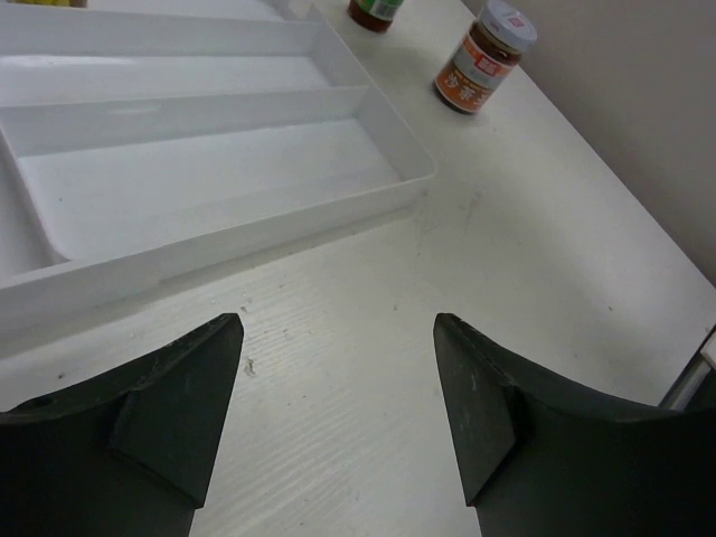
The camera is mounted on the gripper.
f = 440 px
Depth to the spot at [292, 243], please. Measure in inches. 11.5 in.
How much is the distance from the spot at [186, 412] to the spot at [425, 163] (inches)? 11.4 in.
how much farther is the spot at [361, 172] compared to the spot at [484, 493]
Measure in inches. 10.3 in.
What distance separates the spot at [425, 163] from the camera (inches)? 13.7 in.
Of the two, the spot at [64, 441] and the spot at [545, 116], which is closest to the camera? The spot at [64, 441].
